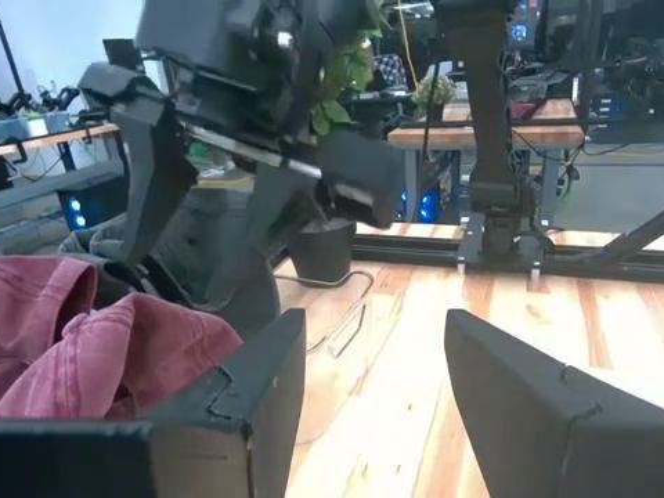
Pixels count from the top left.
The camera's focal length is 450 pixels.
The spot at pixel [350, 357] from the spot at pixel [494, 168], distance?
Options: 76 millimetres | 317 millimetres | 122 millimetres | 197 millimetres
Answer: 317 millimetres
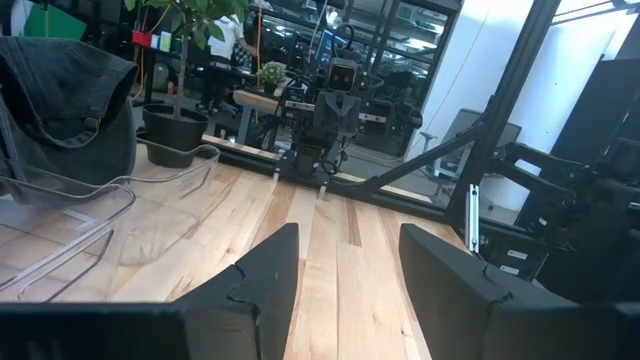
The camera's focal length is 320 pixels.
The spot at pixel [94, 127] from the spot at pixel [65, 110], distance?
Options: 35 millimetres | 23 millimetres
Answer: 35 millimetres
